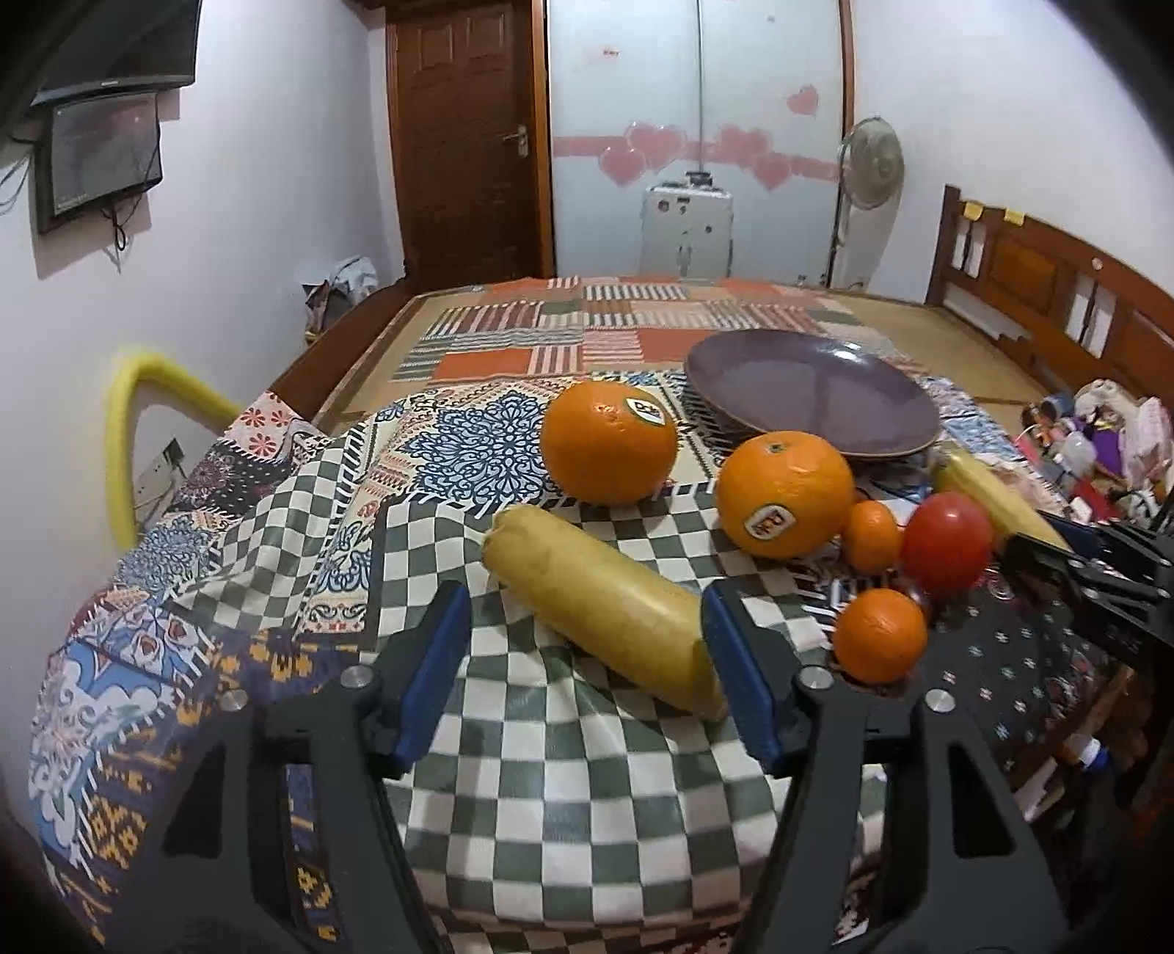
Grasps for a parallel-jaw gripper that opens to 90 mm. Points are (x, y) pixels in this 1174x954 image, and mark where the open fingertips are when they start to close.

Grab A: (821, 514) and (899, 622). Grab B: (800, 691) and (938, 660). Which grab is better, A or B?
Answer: B

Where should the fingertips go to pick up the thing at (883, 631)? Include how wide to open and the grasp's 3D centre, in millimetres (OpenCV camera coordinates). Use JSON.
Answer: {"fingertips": [[813, 609], [921, 696]], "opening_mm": 61, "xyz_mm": [108, 70, 140]}

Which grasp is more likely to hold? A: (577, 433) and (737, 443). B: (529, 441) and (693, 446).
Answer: B

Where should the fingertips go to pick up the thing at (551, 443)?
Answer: [[519, 458], [696, 448]]

